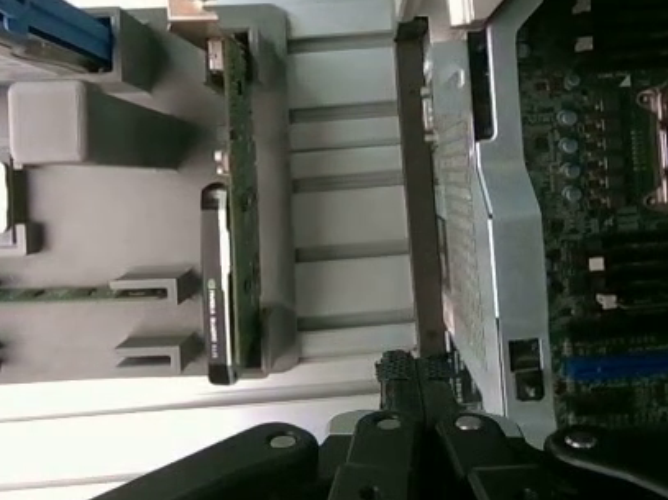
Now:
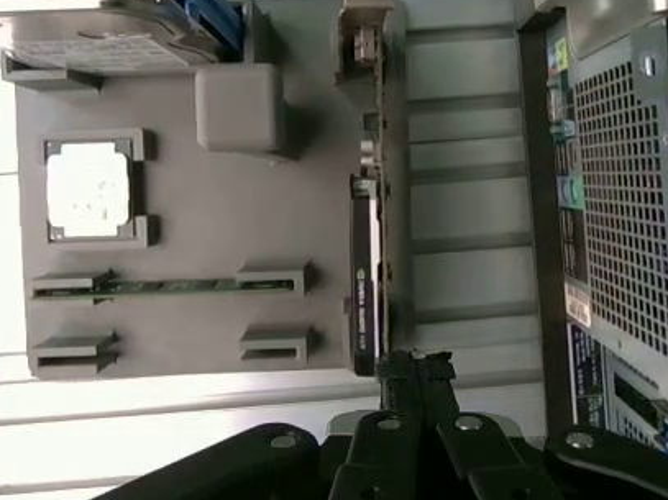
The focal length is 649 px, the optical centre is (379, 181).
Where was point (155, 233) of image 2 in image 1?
[36, 241]
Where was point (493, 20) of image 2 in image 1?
[376, 28]
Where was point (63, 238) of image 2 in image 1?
out of view
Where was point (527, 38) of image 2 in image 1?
[405, 47]
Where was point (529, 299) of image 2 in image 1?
[411, 307]
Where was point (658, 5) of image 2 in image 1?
[455, 20]
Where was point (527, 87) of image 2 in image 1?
[402, 96]
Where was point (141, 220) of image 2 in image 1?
[21, 228]
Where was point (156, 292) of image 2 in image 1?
[34, 300]
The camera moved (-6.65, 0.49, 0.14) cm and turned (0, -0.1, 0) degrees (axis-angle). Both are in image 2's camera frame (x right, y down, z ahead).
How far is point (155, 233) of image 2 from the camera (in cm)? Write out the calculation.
Match in image 1: (36, 241)
Lens distortion: small
With the camera's turn undone = (36, 241) rotated by (0, 0.1, 0) degrees = (37, 241)
Parallax in x = 37 - 155 = -118 px
Pixels from centre = 37 - 379 = -342 px
Depth = (focal length × move right - pixels from centre × move ahead) / parallax = (649 × (-6.65) - (-342) × 0.14) / (-118) = (-4315.85 - (-47.88)) / (-118) = -4267.97 / (-118) = 36.2 cm
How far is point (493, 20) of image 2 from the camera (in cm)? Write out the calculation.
Match in image 1: (376, 28)
Lens distortion: small
With the camera's turn undone = (376, 28) rotated by (0, 0.1, 0) degrees = (377, 28)
Parallax in x = 377 - 493 = -116 px
Pixels from centre = 377 - 379 = -2 px
Depth = (focal length × move right - pixels from centre × move ahead) / parallax = (649 × (-6.65) - (-2) × 0.14) / (-116) = (-4315.85 - (-0.28)) / (-116) = -4315.57 / (-116) = 37.2 cm
